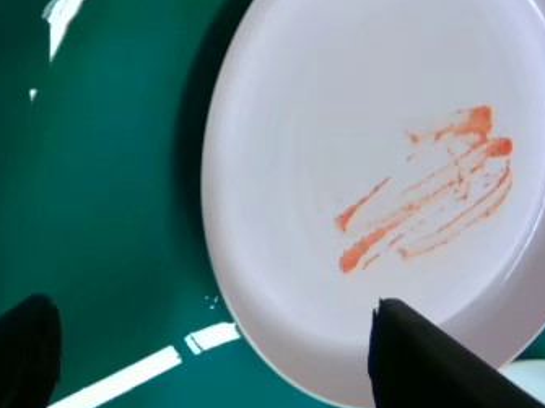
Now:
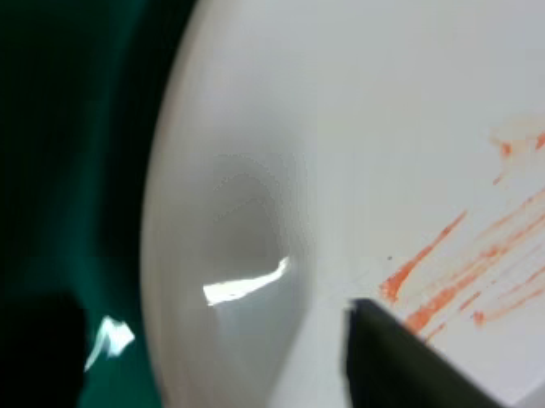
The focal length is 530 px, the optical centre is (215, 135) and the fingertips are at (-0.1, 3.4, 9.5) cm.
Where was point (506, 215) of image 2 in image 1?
[417, 183]
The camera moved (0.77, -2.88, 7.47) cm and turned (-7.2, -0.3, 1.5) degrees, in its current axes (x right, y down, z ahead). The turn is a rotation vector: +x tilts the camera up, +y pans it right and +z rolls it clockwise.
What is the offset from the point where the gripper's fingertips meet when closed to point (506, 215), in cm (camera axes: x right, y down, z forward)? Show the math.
Match in image 1: (417, 183)
Lens distortion: small
Without the rotation = (417, 183) rotated by (7.2, 0.3, -1.5) degrees = (420, 111)
Shift in y = 111 - 215 = -104 px
Pixels from centre = 111 - 135 = -24 px
Depth = (focal length × move down - pixels from centre × move ahead) / shift = (530 × (-2.88) - (-24) × 7.47) / (-104) = (-1526.4 - (-179.28)) / (-104) = -1347.12 / (-104) = 13.0 cm
Right of the camera = (x - centre x) × depth / focal length = (506 - 215) × 13.0 / 530 = 7.1 cm
Down from the camera = (y - centre y) × depth / focal length = (215 - 135) × 13.0 / 530 = 2.0 cm
Offset = (right, down, depth) - fingertips = (7.1, 2.0, 13.0) - (-0.1, 3.4, 9.5) = (7.2, -1.4, 3.5) cm
Between the fingers? no
